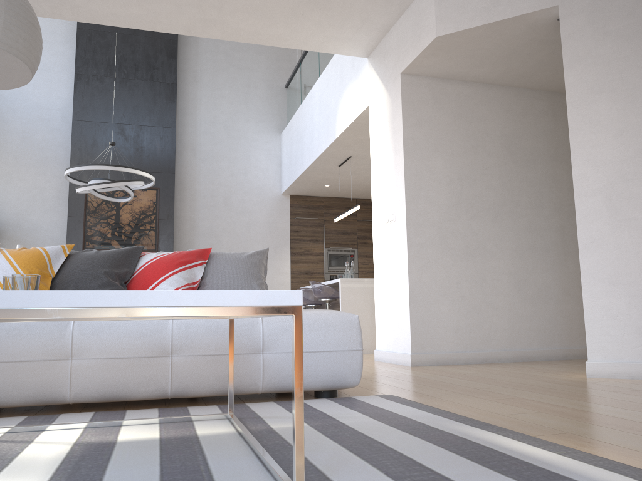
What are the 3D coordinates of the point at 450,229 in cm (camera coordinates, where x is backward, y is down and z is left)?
(-476, -9, -111)

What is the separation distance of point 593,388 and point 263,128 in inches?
294

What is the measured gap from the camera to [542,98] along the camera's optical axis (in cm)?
524

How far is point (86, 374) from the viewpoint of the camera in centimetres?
237

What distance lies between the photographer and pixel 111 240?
26.9 ft

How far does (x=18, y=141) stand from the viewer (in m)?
8.34

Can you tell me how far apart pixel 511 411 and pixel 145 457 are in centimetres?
145

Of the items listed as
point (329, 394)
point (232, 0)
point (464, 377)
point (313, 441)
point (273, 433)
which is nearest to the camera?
point (313, 441)

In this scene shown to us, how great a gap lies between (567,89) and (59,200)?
7299 millimetres

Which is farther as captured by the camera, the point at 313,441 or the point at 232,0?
the point at 232,0

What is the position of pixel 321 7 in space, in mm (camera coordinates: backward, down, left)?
(-4702, -1970, -3)

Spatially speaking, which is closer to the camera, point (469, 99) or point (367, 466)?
point (367, 466)

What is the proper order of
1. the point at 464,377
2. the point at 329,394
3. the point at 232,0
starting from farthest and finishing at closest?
the point at 232,0
the point at 464,377
the point at 329,394

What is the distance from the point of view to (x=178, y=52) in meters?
9.23

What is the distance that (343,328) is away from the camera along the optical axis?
272 centimetres

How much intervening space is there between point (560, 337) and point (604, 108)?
2.19 m

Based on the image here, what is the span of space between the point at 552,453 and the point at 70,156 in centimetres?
819

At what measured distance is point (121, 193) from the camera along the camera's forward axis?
8.33m

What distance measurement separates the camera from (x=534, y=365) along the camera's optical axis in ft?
14.4

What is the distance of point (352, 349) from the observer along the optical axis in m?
2.71

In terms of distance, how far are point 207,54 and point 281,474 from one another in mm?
9068

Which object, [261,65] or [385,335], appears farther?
[261,65]

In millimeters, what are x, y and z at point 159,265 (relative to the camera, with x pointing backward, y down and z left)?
(-3178, 142, 923)
